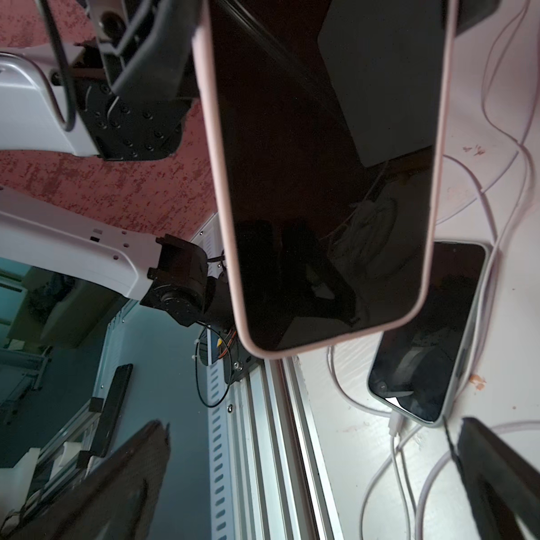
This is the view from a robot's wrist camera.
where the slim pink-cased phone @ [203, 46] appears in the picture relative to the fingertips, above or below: above
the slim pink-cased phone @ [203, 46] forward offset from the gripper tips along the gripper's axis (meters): 0.026
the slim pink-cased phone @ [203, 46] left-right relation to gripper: left
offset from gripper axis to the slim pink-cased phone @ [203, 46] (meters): 0.026 left; 0.099 up
